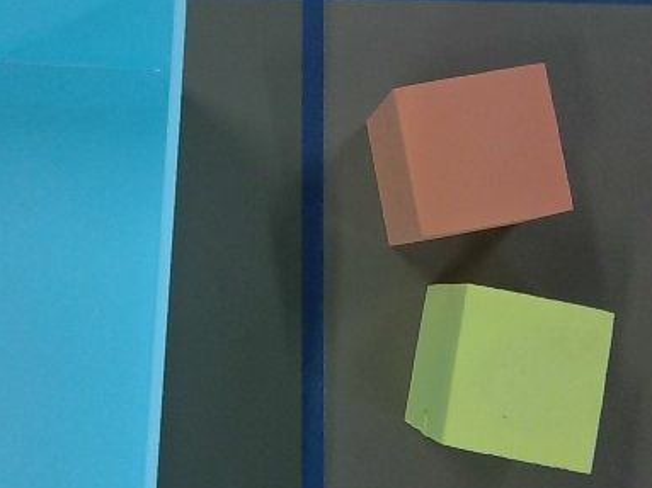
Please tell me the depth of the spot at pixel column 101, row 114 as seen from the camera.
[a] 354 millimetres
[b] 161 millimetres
[a]
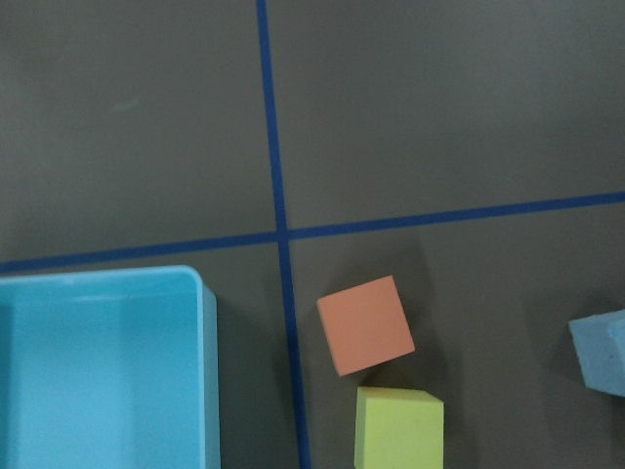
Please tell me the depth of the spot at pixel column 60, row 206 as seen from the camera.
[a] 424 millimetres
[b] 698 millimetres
[a]
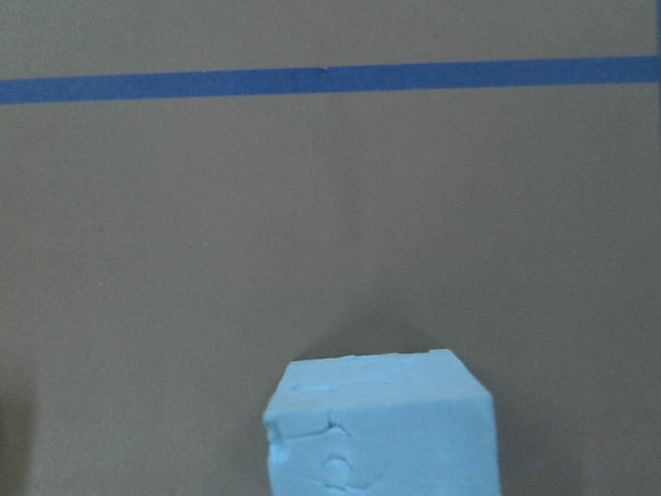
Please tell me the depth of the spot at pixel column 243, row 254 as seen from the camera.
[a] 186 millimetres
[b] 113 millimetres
[a]
